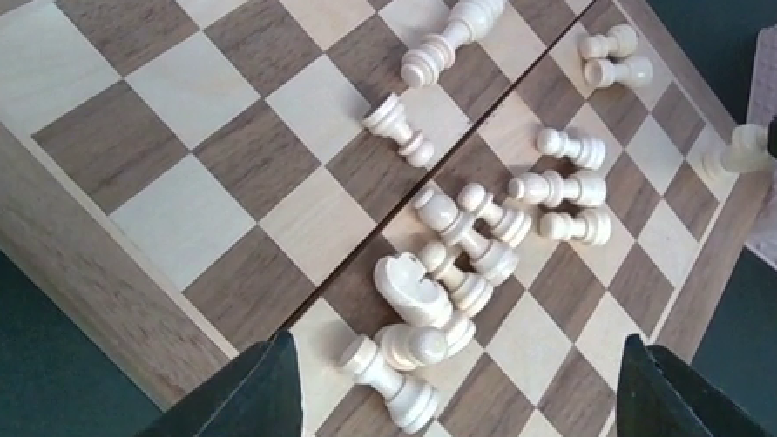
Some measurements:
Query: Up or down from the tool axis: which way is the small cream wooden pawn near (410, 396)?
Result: Down
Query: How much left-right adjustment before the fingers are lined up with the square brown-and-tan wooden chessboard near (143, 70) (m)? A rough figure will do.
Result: 0.10 m left
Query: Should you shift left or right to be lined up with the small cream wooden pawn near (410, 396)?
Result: Left
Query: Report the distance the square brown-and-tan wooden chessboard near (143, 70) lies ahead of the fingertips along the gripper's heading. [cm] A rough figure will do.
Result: 13 cm
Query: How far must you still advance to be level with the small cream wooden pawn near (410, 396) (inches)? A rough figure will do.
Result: 3 in
